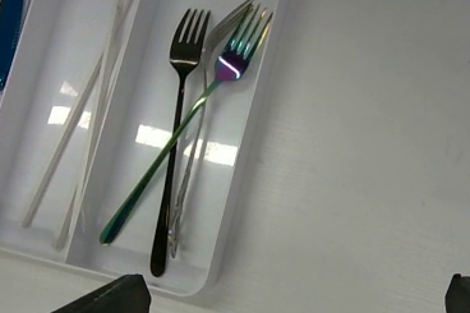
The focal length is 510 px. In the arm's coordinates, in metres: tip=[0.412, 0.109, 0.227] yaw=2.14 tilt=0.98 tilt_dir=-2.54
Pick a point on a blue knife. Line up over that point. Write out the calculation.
Blue knife: pixel (9, 14)
Spot straight below the gripper: (311, 283)
Error right in the image ≈ -0.240 m
Error up in the image ≈ 0.214 m
Image right, in the arm's axes = (cos(yaw), sin(yaw)) = (cos(2.14), sin(2.14)) = (-0.539, 0.842)
Image up, in the arm's axes = (-sin(yaw), cos(yaw)) = (-0.842, -0.539)
Move = error right × image right + error up × image up = -0.240 × (-0.539, 0.842) + 0.214 × (-0.842, -0.539) = (-0.051, -0.317) m
New position = tip + move = (0.412, 0.109) + (-0.051, -0.317) = (0.361, -0.208) m
Distance to move = √((-0.051)² + (-0.317)²) = 0.321 m
Already lined up (within 0.02 m)? 0.321 ≥ 0.02, so no
